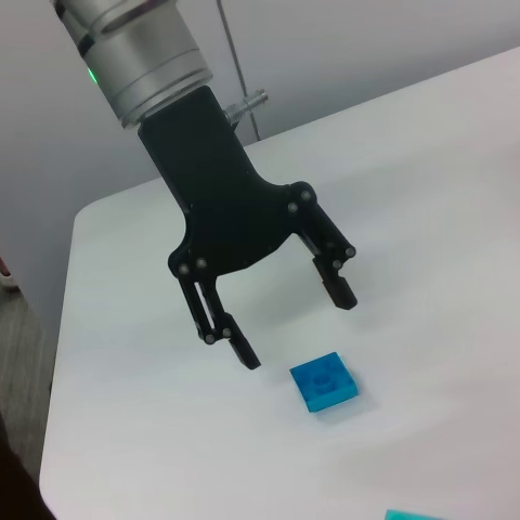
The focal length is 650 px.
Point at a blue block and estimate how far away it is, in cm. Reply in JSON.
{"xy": [323, 385], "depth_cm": 39.0}
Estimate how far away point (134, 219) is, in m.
0.67
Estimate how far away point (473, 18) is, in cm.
70.1
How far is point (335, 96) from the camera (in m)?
0.75
